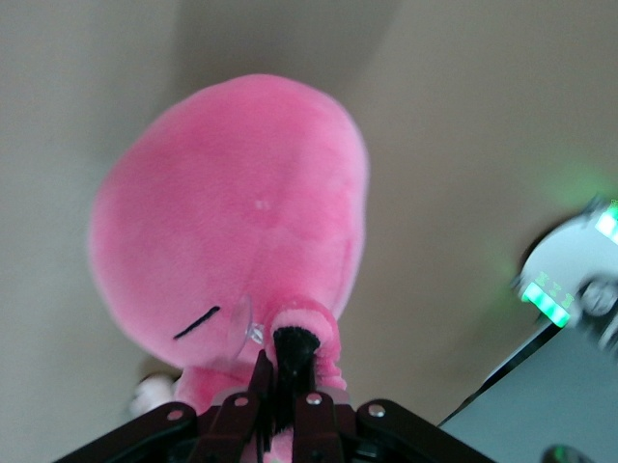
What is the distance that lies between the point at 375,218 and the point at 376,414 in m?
0.383

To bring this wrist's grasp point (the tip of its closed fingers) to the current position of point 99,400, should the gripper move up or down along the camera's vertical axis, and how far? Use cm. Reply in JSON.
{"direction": "down", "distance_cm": 19.7}

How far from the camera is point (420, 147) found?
0.429 meters

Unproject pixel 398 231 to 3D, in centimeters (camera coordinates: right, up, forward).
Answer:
(11.6, 0.3, 50.1)

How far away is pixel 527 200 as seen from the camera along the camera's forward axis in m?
0.525

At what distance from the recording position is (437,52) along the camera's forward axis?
366mm

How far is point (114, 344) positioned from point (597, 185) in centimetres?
72.1

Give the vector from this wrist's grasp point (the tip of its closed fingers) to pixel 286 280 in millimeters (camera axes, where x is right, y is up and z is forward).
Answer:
(-1, 38, 7)

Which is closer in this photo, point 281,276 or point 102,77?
point 281,276

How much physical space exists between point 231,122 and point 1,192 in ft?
0.966

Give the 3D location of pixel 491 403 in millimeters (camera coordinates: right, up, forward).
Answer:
(404, -383, 829)

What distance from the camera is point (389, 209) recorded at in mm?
475

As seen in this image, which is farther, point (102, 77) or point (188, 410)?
point (102, 77)

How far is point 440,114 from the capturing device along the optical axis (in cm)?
40.8

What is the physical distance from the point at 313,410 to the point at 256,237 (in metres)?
0.089

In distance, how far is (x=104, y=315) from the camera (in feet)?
1.535

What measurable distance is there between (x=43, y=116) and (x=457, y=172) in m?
0.437

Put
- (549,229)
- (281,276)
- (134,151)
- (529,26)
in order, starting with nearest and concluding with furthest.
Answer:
(281,276) → (134,151) → (529,26) → (549,229)

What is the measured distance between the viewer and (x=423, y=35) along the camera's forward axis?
0.352 m

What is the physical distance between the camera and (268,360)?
0.148m

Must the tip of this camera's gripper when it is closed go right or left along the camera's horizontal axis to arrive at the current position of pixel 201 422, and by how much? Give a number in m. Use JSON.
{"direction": "left", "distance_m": 0.023}

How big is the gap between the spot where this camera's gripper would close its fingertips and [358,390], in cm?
63.6

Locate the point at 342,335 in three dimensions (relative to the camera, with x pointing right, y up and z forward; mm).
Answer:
(51, -168, 613)

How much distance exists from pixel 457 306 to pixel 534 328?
24.8cm

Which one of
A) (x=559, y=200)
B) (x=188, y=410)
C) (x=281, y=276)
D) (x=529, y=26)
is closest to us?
(x=188, y=410)

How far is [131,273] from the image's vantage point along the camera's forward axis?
0.583 ft

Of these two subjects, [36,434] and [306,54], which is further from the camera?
[36,434]
